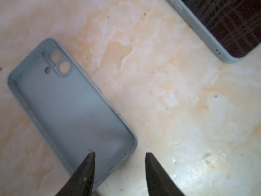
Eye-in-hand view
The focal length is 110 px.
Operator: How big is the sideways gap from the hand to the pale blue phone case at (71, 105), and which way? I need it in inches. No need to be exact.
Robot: left by 2 in
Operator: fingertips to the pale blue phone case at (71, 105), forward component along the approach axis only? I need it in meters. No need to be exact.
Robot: 0.05 m
